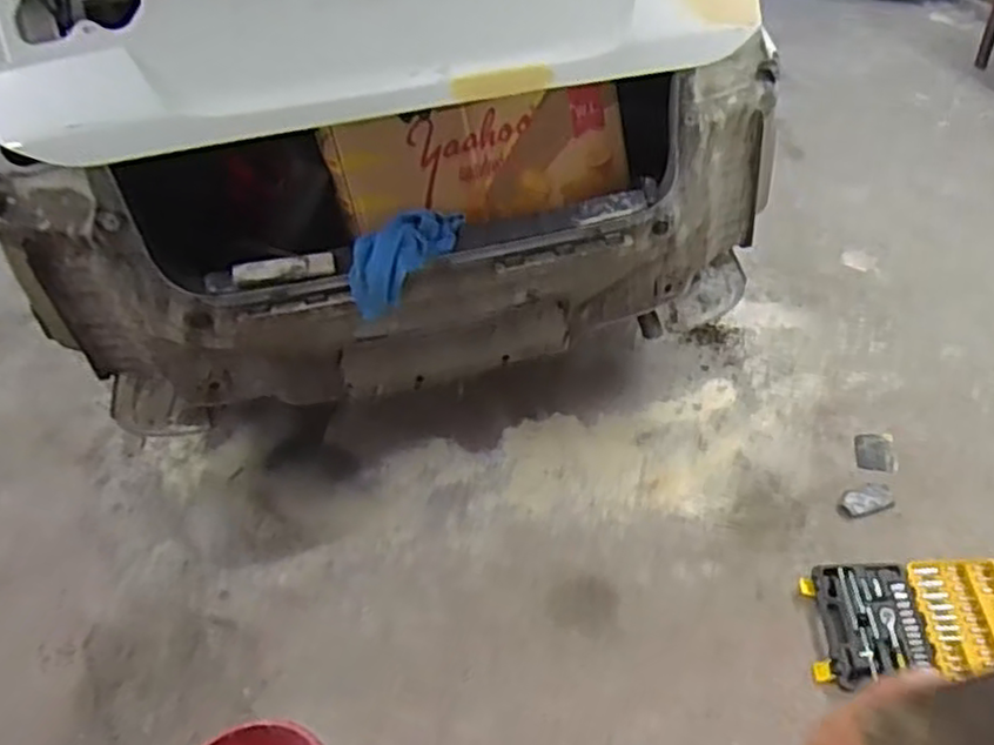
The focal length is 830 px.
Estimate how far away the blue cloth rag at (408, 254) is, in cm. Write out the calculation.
Opposite edges: (359, 313), (463, 216)
True size ≈ 25.0 cm
Apparent size = √((463 − 359)² + (313 − 216)²) = 142 px
Depth = focal length × true size ÷ apparent size = 830 × 25.0 ÷ 142 = 146.1 cm
